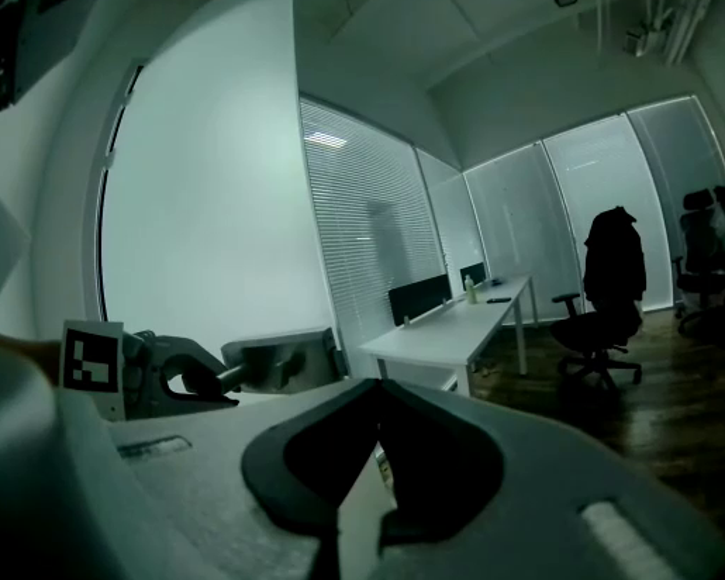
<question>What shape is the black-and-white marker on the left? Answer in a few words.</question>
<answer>Roughly square</answer>
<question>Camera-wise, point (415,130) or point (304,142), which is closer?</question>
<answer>point (304,142)</answer>
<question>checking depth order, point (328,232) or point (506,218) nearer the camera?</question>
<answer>point (328,232)</answer>
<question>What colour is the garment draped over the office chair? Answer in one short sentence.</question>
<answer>The garment is black.</answer>
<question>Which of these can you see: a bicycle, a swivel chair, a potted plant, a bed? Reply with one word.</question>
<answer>Chair</answer>
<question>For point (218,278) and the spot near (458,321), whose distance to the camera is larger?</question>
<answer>spot near (458,321)</answer>
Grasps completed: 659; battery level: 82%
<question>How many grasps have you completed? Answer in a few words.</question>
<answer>659 grasps</answer>
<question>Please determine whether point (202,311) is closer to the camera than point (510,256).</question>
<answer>yes</answer>
